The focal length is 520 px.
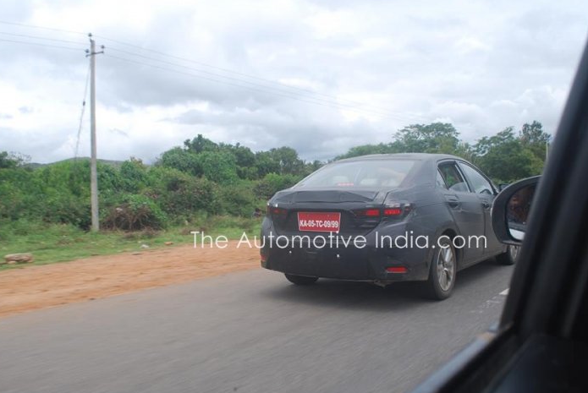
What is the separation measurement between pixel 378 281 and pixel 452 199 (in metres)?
1.53

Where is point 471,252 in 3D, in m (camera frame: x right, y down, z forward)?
(2.17, 0.68, 6.36)

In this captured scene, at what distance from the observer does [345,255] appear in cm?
518

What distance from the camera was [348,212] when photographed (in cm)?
524

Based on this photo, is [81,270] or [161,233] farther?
[161,233]

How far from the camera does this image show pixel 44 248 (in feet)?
39.9

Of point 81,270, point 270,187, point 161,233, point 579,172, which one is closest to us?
point 579,172

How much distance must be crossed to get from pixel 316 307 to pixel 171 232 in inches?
450

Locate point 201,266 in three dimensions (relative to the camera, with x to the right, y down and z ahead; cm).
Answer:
(-157, 119, 876)

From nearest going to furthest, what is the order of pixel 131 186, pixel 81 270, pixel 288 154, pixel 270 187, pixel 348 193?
pixel 348 193 < pixel 81 270 < pixel 131 186 < pixel 270 187 < pixel 288 154

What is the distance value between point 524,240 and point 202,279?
6339mm

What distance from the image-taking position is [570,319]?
4.72ft

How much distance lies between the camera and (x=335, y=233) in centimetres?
528

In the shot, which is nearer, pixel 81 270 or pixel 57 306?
pixel 57 306

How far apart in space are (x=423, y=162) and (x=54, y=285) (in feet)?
17.8

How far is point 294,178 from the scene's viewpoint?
35524mm

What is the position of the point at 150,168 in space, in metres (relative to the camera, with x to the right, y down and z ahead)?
(-7.82, -1.52, 27.96)

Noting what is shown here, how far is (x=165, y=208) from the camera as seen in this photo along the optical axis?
20.4 m

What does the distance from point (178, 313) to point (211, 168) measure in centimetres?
2970

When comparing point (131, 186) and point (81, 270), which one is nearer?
point (81, 270)

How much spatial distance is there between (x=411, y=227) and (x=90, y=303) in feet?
12.4

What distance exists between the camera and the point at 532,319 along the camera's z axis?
59.4 inches

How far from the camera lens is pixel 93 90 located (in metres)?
18.1
